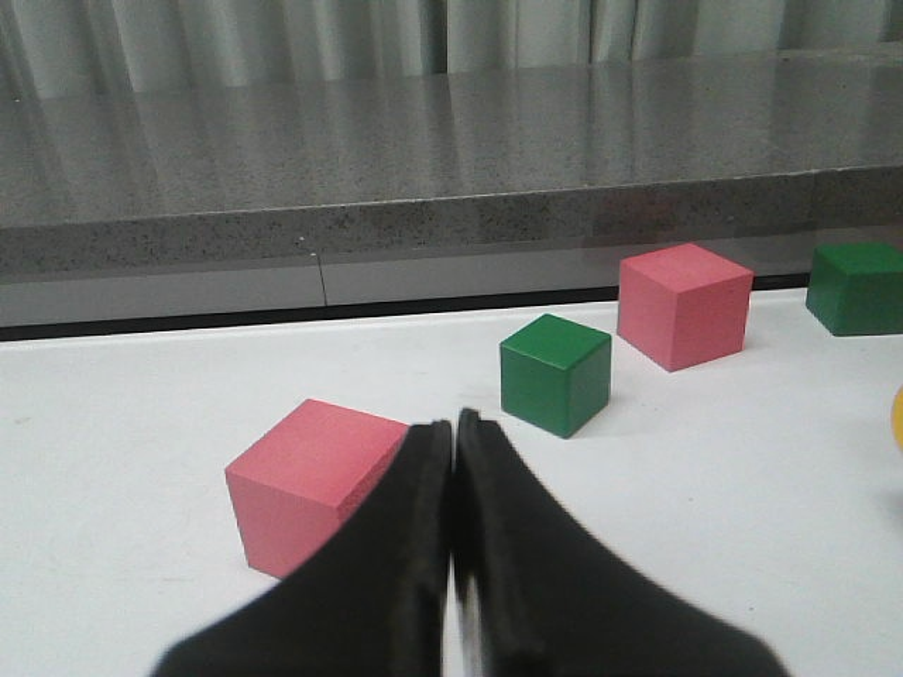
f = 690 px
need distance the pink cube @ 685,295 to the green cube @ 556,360 104 millimetres
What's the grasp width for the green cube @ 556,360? 64 millimetres
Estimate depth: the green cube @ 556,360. 381 millimetres
